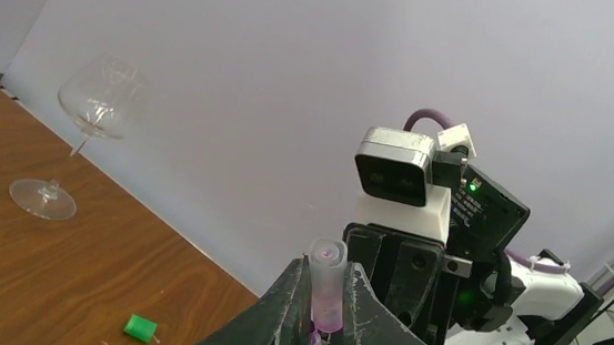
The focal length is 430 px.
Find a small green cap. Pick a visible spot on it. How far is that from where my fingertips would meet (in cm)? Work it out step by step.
Where the fingertips would meet: at (327, 272), depth ≈ 14.8 cm
Small green cap: at (138, 327), depth ≈ 50.0 cm
Forward = object depth − fingertip depth = 50.0 − 14.8 = 35.2 cm
Right of the fingertips ≈ -24.0 cm
Down from the fingertips ≈ 12.3 cm
Distance = √(forward² + right² + down²) = √(35.2² + (-24.0)² + 12.3²) = 44.3 cm
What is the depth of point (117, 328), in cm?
49.3
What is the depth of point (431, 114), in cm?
30.9
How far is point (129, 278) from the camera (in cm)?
57.1
